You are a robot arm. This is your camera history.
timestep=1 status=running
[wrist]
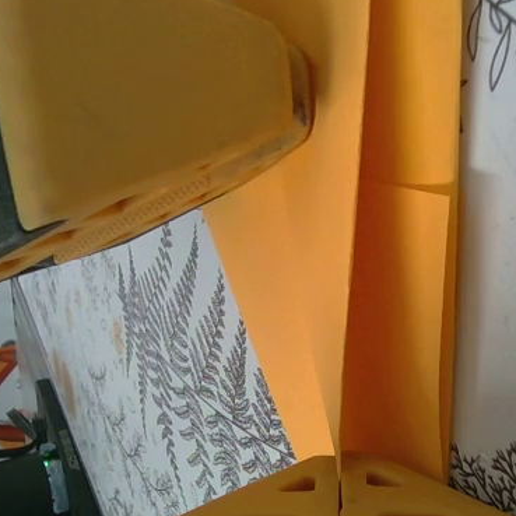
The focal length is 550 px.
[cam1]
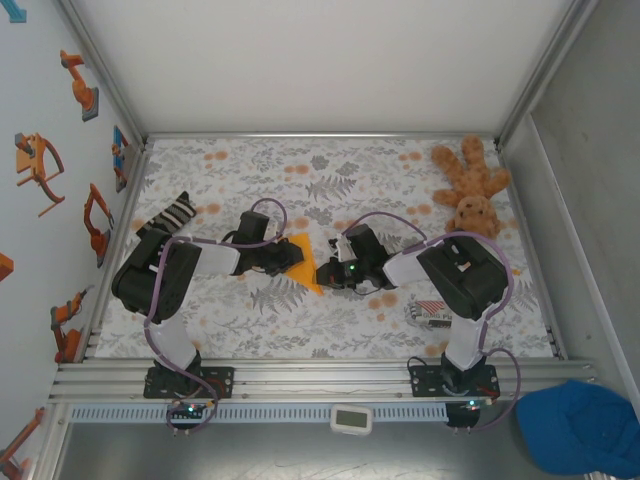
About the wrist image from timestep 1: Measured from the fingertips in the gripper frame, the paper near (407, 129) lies 0.9 cm right, 5.7 cm up and 1.0 cm forward.
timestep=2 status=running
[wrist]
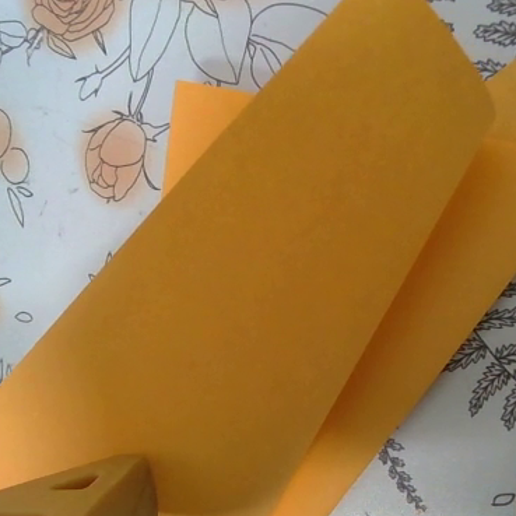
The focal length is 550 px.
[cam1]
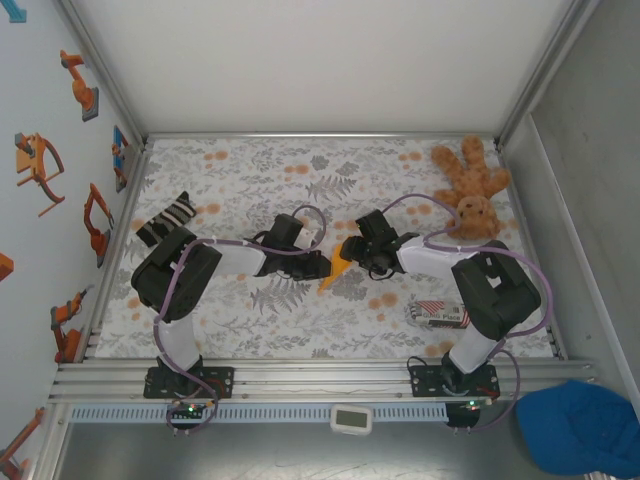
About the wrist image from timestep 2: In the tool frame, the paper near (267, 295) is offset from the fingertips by 1.1 cm left, 3.2 cm up and 0.7 cm forward.
